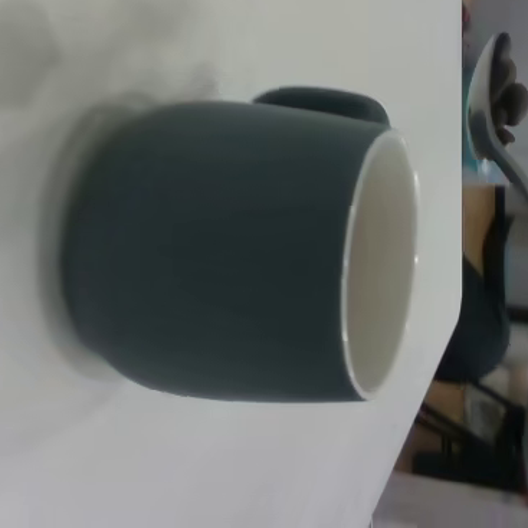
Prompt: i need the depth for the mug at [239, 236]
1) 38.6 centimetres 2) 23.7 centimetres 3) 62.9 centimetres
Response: 2

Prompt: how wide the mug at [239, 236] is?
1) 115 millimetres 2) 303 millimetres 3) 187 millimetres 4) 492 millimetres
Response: 1

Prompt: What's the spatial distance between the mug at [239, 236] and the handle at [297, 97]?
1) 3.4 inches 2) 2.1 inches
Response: 1

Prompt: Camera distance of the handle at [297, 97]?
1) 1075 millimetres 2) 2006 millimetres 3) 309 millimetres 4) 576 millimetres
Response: 3

